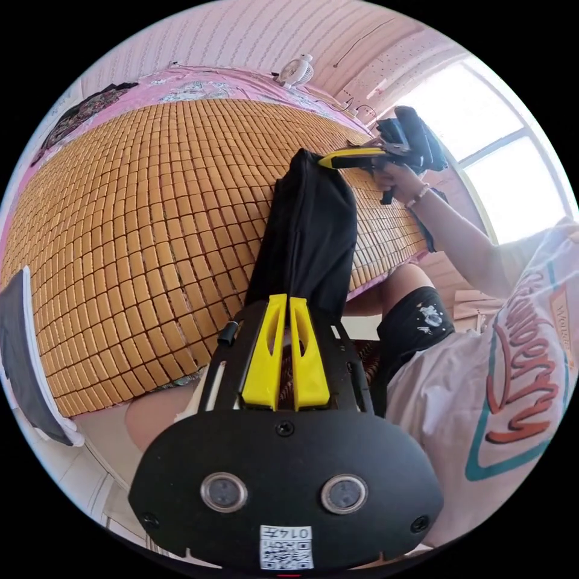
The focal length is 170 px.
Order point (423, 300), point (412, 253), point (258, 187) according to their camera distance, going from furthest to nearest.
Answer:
1. point (412, 253)
2. point (423, 300)
3. point (258, 187)

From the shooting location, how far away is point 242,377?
0.065 metres

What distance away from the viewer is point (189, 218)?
20.4 cm

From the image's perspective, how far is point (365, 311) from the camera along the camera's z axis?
542 mm

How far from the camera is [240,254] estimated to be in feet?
0.752

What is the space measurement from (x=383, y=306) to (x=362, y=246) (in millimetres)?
184

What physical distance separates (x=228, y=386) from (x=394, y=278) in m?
0.484

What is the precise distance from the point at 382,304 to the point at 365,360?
0.604 ft

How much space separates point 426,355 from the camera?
0.190 m

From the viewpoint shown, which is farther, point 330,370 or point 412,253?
point 412,253

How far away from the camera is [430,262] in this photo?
3.653ft

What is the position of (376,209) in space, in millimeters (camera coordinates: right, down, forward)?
(249, -249, 423)

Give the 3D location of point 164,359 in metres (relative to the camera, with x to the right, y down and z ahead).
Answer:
(-0.152, 0.077, 0.161)

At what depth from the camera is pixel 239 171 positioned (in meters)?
0.257

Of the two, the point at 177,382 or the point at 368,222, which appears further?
the point at 368,222

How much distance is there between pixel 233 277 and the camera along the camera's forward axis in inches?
8.60

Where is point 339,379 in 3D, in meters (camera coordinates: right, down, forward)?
(0.020, 0.036, 0.066)

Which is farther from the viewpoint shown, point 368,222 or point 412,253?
point 412,253

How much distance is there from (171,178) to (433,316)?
56.5 cm

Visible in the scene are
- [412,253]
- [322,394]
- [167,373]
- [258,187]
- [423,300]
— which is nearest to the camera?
[322,394]

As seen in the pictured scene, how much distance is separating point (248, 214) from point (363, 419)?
28.2cm

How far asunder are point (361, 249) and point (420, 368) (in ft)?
0.848

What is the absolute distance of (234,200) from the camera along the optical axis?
0.787ft
